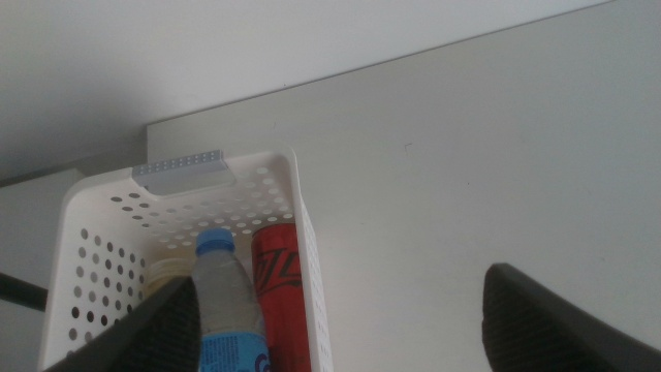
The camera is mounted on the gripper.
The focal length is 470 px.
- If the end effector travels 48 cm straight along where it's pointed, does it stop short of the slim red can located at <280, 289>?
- nope
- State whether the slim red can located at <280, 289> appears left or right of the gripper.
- left
